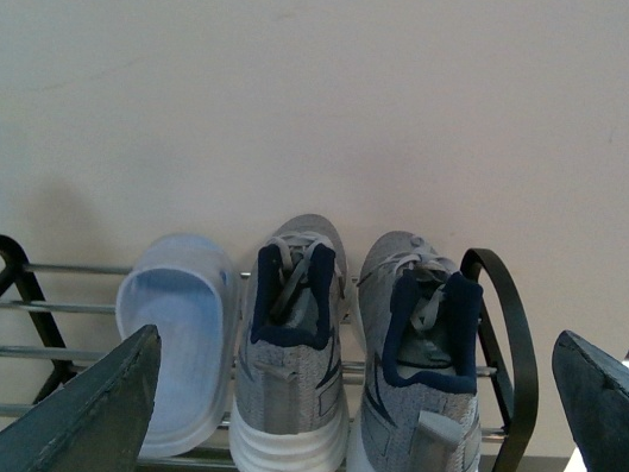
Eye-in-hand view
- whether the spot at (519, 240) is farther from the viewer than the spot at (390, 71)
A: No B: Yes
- B
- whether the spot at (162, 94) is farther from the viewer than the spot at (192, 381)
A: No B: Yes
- B
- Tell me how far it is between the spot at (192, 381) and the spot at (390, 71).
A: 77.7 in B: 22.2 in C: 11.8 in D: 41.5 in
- C
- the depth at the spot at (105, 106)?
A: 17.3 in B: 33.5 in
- A
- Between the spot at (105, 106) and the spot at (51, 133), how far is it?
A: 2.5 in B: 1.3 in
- A
